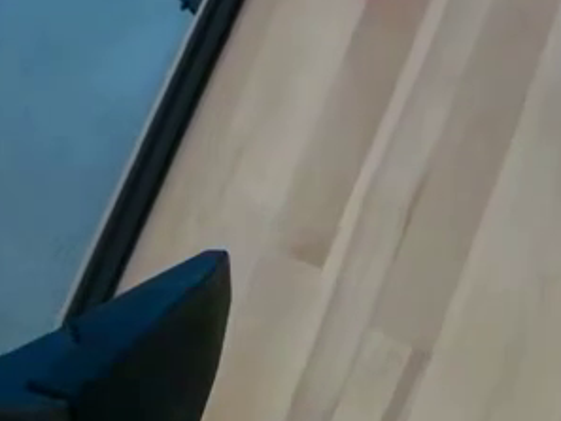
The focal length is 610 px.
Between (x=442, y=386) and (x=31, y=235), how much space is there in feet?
4.352

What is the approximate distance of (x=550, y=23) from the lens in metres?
0.423

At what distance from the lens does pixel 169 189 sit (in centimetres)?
49.6

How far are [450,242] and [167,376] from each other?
14.22 inches

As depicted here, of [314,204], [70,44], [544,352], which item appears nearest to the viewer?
[544,352]

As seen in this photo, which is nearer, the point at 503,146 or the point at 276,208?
the point at 503,146

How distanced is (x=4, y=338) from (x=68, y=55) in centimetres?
69.9

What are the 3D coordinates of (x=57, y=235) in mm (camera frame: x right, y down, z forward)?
(-515, 55, 1509)

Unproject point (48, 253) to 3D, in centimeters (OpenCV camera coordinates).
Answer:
(-53.5, 9.9, 150.9)

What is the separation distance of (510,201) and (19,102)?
1.480m

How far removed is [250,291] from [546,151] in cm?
23.6

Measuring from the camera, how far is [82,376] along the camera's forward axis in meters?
0.067

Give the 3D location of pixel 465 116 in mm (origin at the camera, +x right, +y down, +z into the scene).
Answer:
(135, -69, 431)

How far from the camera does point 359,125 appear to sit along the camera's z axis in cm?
45.6

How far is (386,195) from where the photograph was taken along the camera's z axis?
0.440 m

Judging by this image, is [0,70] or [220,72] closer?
[220,72]

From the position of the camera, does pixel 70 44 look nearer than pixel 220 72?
No

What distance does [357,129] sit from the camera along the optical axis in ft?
1.496

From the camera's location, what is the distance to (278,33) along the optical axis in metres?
0.491

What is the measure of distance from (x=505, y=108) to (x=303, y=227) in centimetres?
17.1

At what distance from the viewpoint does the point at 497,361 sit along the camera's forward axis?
397 mm

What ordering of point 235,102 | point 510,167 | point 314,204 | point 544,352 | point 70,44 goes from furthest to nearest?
point 70,44
point 235,102
point 314,204
point 510,167
point 544,352

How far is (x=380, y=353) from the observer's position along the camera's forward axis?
422 mm
